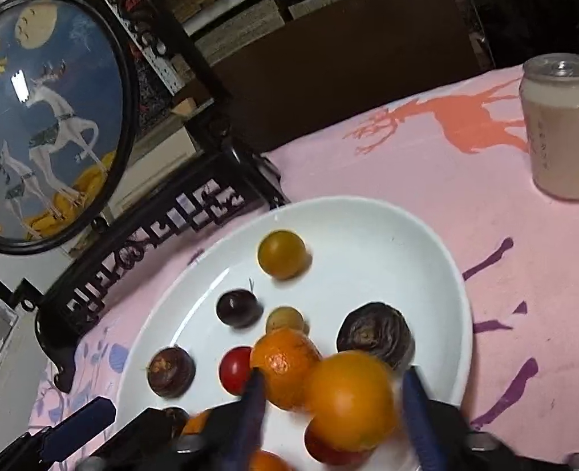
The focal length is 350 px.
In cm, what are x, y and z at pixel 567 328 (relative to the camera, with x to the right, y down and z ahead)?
(13.8, 4.2, 13.1)

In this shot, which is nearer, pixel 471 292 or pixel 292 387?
pixel 292 387

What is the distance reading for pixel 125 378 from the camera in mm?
246

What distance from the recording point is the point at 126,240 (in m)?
0.385

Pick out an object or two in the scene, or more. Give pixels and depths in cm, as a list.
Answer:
- pink drink can [567, 129]: 15.3 cm
- orange [351, 400]: 11.5 cm

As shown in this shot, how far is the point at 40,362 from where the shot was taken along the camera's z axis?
3.319 ft

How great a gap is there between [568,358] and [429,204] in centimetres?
15.8

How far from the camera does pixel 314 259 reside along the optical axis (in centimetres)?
26.4

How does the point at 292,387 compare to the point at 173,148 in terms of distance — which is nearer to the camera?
the point at 292,387

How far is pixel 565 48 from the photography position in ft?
1.985

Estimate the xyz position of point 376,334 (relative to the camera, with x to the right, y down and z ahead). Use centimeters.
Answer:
(4.3, 4.9, 16.5)

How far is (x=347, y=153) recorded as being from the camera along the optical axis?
379 mm

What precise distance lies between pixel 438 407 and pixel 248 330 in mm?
183

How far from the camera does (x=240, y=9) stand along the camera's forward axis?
89.4 centimetres

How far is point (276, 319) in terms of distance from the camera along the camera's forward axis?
0.210 metres

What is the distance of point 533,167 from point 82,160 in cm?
41.9

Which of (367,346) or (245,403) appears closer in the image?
(245,403)

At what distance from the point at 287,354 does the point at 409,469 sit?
0.079m
